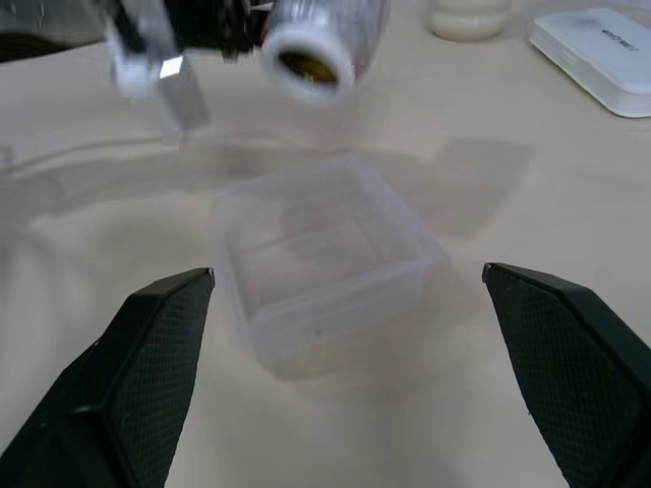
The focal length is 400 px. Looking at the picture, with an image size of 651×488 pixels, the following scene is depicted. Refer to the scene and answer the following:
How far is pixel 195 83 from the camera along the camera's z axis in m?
0.173

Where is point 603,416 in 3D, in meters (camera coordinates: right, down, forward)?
(0.044, 0.027, 0.061)

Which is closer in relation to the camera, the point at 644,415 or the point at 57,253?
the point at 644,415

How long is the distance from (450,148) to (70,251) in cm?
28.8

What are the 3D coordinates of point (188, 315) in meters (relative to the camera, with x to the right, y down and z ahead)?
(-0.028, 0.016, 0.084)

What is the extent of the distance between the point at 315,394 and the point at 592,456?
132 mm

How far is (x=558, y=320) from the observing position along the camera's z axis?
0.237ft

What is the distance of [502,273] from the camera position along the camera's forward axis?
3.65 inches

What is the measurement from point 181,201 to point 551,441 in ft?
0.888

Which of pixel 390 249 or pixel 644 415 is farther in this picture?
pixel 390 249

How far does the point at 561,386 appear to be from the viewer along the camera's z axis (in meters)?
0.071

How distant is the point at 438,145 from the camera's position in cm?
32.2

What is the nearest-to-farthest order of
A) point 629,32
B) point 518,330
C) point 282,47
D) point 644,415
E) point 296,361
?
point 644,415 → point 518,330 → point 282,47 → point 296,361 → point 629,32

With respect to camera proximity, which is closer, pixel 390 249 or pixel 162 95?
pixel 162 95

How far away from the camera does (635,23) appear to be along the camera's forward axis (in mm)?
406

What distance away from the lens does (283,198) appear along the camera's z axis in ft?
0.940

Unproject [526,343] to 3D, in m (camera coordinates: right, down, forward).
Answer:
(0.043, 0.022, 0.083)

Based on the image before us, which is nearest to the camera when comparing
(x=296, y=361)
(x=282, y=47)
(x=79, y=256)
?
(x=282, y=47)

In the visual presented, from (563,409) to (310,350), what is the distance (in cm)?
14.0

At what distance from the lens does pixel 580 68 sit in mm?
373

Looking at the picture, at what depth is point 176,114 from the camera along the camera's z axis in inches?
6.76

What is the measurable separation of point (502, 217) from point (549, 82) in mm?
222

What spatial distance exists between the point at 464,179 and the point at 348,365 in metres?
0.170
